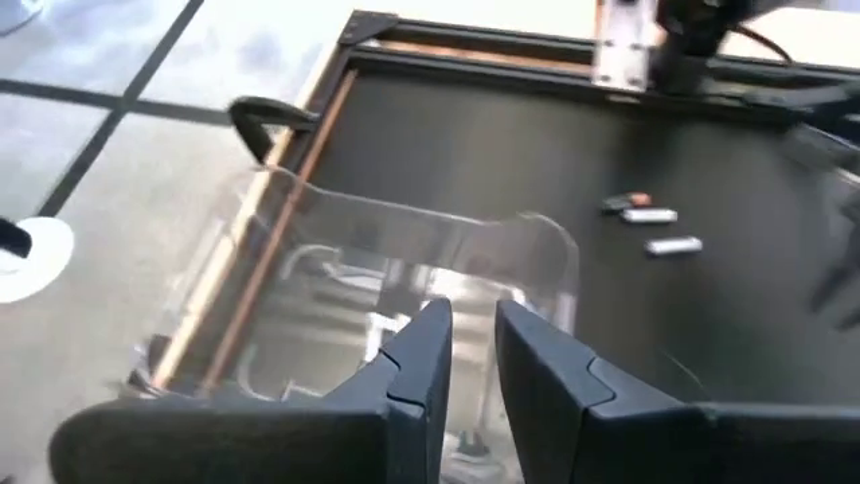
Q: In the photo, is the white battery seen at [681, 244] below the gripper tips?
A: No.
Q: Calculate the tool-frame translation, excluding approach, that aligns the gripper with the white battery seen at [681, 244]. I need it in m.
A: Right: 0.210 metres, then down: 0.074 metres.
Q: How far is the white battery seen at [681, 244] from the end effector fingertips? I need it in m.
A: 0.347 metres.
